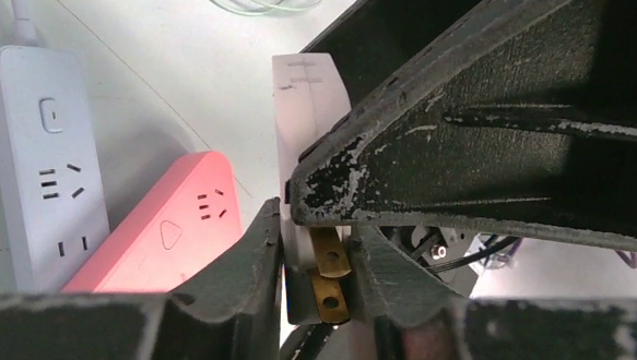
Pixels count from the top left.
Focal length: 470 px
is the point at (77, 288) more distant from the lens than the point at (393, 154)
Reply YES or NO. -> YES.
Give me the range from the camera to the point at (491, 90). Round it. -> 9 cm.
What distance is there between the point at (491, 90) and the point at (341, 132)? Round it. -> 3 cm.
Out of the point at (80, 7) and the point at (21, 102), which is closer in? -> The point at (21, 102).
